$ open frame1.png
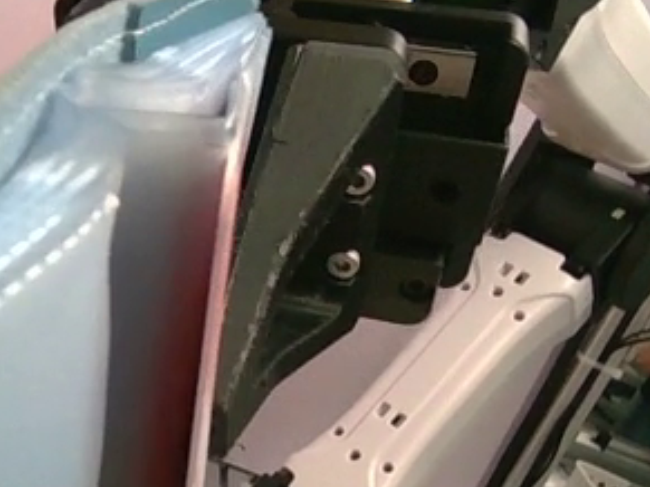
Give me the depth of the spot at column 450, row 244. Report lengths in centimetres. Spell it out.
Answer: twenty-one centimetres
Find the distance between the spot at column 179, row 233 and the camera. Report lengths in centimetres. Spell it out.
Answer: eight centimetres
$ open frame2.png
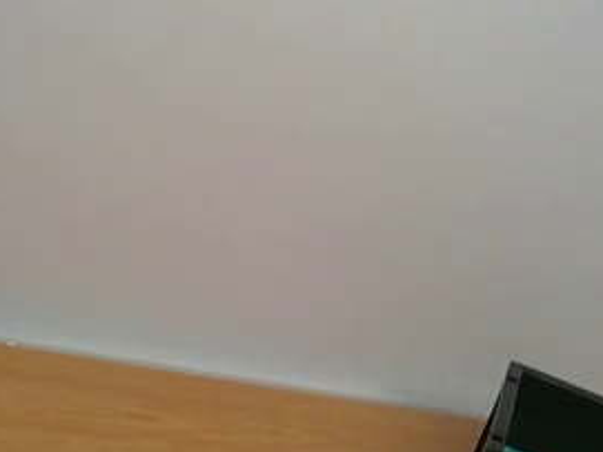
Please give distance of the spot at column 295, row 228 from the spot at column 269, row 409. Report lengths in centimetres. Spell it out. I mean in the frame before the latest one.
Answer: sixty-five centimetres
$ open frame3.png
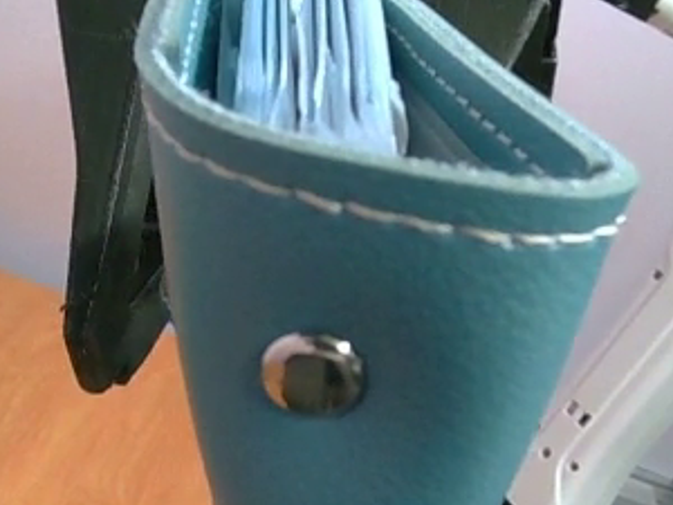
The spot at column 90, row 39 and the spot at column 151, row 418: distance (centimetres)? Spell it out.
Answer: fifty-eight centimetres
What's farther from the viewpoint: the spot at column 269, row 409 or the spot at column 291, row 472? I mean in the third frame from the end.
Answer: the spot at column 269, row 409
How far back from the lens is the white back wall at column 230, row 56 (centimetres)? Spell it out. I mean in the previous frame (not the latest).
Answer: fifty-nine centimetres
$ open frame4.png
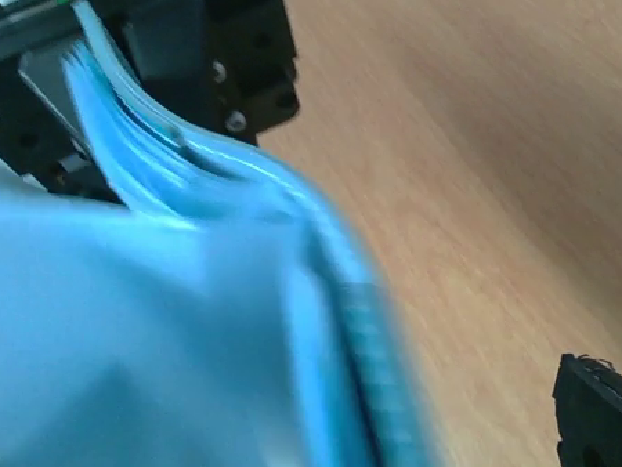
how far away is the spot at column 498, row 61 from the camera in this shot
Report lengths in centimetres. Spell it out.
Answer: forty-seven centimetres
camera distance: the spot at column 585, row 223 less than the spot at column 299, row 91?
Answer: yes
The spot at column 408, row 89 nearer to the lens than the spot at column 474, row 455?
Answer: no
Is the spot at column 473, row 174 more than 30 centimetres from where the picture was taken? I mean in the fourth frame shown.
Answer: yes
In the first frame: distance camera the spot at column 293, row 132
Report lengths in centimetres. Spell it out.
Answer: sixteen centimetres
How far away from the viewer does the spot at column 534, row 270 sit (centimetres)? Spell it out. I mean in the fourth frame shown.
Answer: thirty-nine centimetres
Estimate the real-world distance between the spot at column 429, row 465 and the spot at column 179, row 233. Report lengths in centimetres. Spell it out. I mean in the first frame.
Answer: forty-one centimetres
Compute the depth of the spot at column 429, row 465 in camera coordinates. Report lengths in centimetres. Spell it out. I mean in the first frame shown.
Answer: forty-seven centimetres
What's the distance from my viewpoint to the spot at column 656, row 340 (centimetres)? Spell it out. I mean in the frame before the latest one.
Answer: forty-seven centimetres
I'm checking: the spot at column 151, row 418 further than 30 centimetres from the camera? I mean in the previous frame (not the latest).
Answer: yes
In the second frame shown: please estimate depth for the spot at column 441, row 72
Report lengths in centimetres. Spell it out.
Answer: sixty-two centimetres
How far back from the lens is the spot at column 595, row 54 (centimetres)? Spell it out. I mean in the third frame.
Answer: seventy centimetres
